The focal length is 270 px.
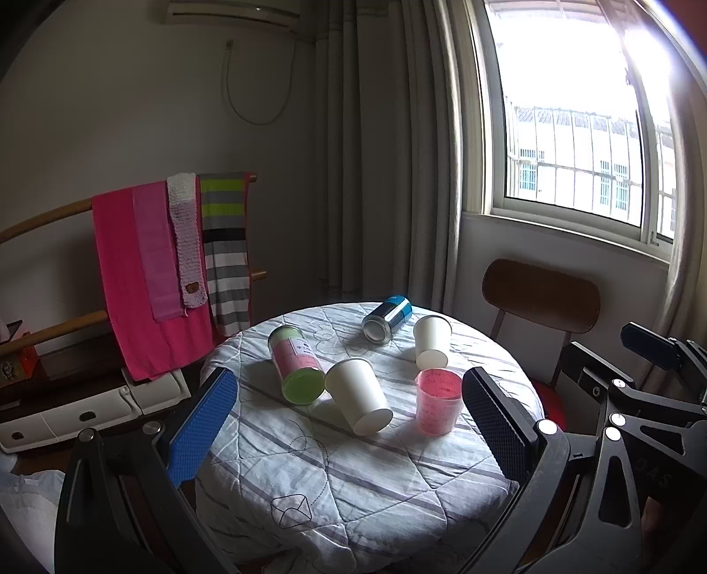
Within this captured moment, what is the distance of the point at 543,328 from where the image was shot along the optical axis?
30.66 inches

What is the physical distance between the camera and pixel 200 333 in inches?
42.20

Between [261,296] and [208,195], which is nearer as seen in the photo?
[208,195]

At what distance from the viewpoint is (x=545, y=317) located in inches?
28.58

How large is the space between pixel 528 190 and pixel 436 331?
2.972ft

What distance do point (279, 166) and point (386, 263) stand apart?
86.1 centimetres

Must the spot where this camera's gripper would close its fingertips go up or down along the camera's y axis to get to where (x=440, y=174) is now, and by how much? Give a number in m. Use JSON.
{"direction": "up", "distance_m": 0.462}

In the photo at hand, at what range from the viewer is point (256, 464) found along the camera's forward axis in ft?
0.835

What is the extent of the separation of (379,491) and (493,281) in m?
0.828

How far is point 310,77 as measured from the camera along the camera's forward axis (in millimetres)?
1396

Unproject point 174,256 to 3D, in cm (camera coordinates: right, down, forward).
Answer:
(-70.5, -14.2, 94.5)

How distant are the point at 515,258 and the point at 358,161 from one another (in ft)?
2.755

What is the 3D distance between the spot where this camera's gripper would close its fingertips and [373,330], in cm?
38.7

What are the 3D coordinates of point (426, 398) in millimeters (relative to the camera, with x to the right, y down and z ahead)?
(91, 124, 288)

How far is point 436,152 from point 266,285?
45.53 inches

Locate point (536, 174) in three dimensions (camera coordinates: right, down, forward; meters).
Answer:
(0.785, -0.485, 0.850)

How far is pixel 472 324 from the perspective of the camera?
1040mm

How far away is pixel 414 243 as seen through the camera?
105.4cm

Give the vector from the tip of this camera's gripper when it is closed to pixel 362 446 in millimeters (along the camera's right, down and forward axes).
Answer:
(19, 153, 159)

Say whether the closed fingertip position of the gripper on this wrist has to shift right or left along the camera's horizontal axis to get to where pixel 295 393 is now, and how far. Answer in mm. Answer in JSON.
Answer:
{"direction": "left", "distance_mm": 70}

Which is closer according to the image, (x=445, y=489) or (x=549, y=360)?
(x=445, y=489)

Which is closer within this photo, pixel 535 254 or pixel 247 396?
pixel 247 396

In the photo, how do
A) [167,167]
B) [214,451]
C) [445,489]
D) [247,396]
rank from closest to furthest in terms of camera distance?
[445,489] < [214,451] < [247,396] < [167,167]

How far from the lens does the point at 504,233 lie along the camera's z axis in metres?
0.873

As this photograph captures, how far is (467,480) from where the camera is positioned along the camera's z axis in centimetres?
22.6

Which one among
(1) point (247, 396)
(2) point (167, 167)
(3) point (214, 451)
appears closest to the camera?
(3) point (214, 451)

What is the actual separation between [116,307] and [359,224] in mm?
1184
